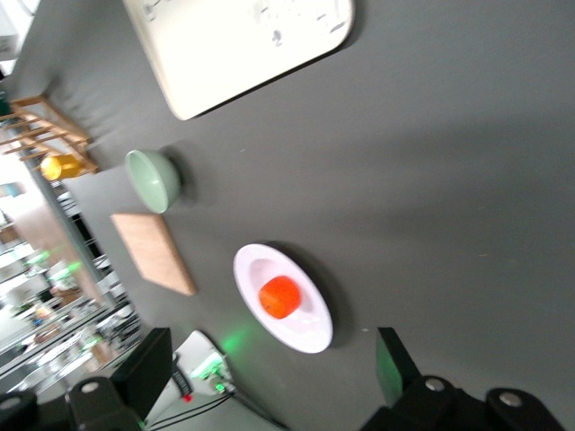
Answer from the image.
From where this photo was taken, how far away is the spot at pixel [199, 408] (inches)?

Close to 41.5 in.

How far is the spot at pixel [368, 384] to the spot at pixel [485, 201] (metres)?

approx 0.403 m

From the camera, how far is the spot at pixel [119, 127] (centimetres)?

Depth: 78.9 cm.

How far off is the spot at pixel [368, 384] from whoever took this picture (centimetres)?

The camera is 58.8 cm from the spot at pixel [368, 384].

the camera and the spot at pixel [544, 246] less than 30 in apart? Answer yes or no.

Yes

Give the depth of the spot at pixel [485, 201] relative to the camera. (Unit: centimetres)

The camera is 32.4 cm from the spot at pixel [485, 201].

